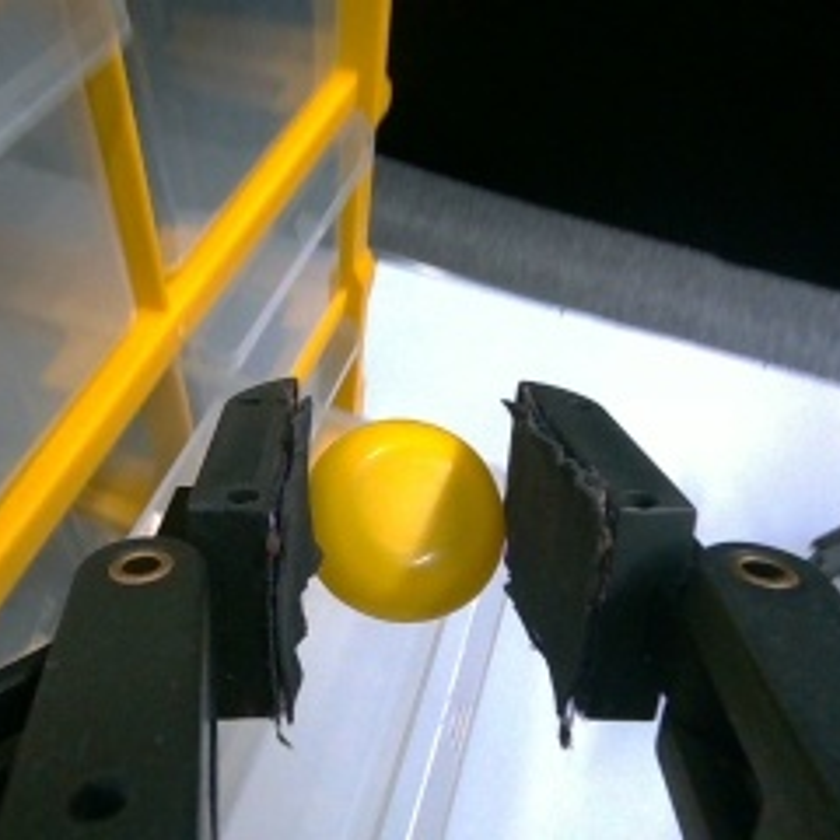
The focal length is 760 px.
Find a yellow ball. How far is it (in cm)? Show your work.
Location: (404, 498)
Edges: (407, 421), (407, 621)
Apparent size = 621 − 421 = 200 px
Physical size ≈ 2.4 cm
Depth = focal length × physical size / apparent size = 760 × 2.4 / 200 = 9.1 cm
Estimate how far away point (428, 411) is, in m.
0.437
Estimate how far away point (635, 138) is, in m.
1.335
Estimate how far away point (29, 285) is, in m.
0.134
